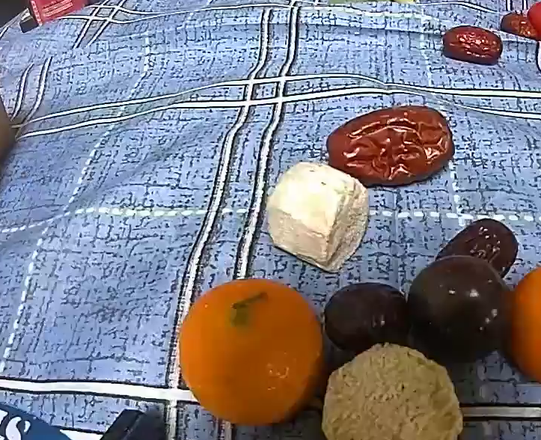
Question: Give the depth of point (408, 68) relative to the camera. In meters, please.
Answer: 0.219m.

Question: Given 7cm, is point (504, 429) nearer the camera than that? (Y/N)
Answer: N.

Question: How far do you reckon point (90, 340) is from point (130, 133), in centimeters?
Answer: 10.7cm.

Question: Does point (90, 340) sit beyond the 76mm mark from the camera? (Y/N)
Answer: Y.

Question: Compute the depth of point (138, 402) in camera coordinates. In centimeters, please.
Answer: 11.8cm.

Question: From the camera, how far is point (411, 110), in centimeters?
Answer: 15.6cm.

